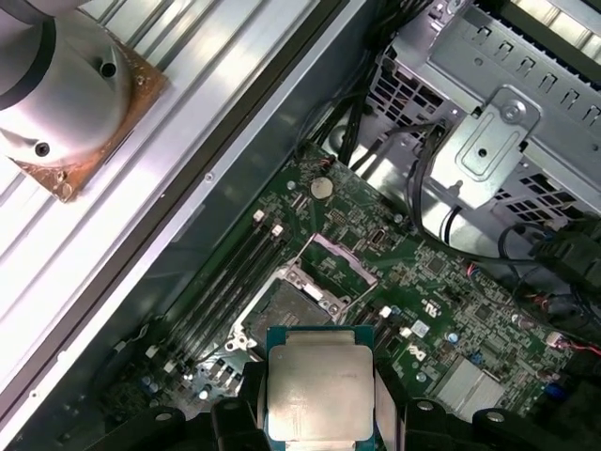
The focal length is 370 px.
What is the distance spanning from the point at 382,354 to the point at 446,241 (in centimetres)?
11.5

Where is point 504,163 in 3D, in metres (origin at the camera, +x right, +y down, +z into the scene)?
(0.142, -0.045, 0.254)

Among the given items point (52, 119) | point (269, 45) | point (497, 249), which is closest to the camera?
point (52, 119)

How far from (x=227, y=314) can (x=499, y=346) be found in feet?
0.79

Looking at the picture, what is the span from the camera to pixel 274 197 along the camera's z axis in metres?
0.34

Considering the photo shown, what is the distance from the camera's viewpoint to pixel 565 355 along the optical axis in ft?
1.06

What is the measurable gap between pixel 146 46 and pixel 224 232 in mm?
210

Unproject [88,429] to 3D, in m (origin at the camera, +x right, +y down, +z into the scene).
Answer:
(-0.150, 0.143, 0.264)

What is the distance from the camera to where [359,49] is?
0.29 m

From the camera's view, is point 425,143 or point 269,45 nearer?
point 425,143

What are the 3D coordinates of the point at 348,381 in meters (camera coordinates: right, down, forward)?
(0.020, 0.061, 0.149)

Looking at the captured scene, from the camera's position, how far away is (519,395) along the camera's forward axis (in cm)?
32.1

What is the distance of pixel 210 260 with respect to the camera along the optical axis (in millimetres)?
332

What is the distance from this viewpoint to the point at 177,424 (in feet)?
0.33

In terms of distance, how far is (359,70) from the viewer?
13.16 inches

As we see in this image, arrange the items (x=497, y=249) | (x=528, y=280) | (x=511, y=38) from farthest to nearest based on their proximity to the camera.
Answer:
(x=497, y=249)
(x=528, y=280)
(x=511, y=38)

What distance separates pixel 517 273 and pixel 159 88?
0.37m

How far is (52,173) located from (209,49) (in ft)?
0.64

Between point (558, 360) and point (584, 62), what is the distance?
24.2cm

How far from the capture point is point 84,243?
35.8cm

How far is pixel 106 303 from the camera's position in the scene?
0.18 meters

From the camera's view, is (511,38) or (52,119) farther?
(52,119)
